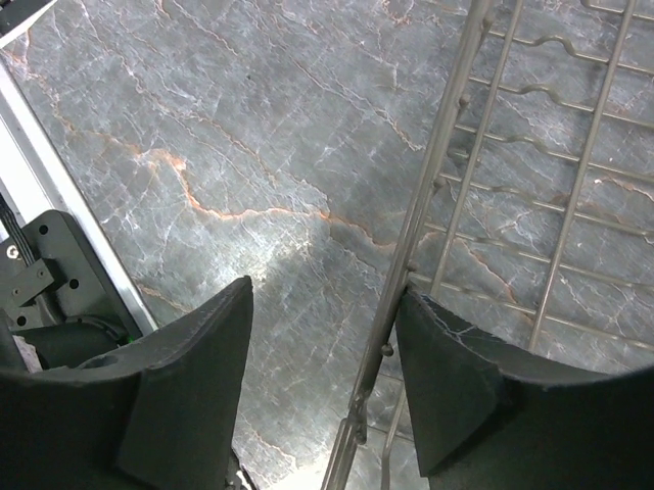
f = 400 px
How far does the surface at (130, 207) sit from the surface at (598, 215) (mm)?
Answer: It's about 274mm.
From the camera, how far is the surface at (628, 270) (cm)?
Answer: About 21.4cm from the camera.
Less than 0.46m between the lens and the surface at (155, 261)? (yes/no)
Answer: Yes.
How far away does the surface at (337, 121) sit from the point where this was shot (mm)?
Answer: That's 238mm.
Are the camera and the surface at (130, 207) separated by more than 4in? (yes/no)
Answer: Yes.
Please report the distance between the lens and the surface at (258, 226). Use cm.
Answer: It's roughly 23.9cm from the lens.
